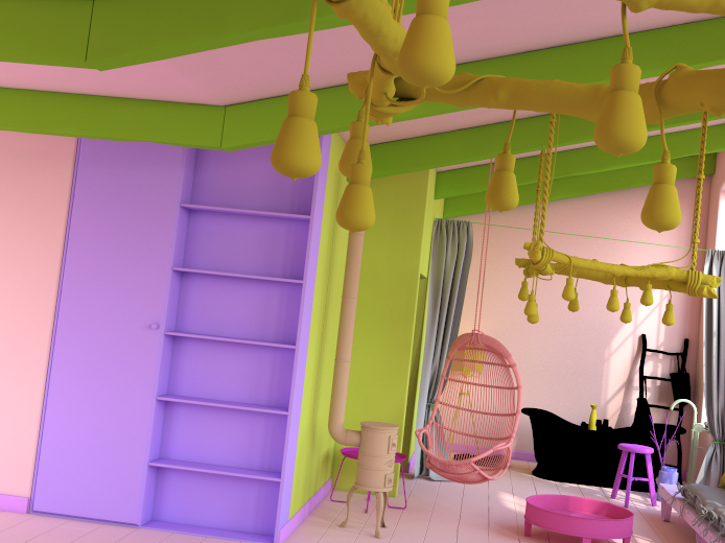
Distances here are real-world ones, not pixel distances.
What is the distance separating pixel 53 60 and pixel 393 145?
417cm

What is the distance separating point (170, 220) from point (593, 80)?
316cm

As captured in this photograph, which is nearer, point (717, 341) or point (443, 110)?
point (443, 110)

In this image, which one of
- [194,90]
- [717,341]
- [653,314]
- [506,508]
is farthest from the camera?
[653,314]

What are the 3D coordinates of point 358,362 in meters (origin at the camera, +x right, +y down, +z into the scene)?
(-0.03, 0.86, 8.81)

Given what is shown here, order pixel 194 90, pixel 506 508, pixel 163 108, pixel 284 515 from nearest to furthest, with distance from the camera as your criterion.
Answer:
pixel 194 90 → pixel 163 108 → pixel 284 515 → pixel 506 508

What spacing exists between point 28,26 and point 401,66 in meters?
2.97

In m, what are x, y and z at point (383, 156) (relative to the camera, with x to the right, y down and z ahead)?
(0.18, -0.99, 7.89)

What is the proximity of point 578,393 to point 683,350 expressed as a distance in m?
1.42

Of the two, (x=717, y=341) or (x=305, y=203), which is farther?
(x=717, y=341)

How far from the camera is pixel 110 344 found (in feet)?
22.4

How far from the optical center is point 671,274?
23.3 ft

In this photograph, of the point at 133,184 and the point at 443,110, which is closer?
the point at 443,110

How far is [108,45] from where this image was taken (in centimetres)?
397

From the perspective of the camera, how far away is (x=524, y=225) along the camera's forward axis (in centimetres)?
1189

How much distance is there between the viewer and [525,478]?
411 inches

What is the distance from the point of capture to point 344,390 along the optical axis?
24.2 feet

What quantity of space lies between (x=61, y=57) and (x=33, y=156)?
323 cm

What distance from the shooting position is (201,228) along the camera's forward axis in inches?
277

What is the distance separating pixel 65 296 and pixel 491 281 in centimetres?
632

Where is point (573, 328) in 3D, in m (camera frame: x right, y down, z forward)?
(2.68, 0.72, 11.74)

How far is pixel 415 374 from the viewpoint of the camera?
33.1 feet

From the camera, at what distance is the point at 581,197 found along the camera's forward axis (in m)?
11.8
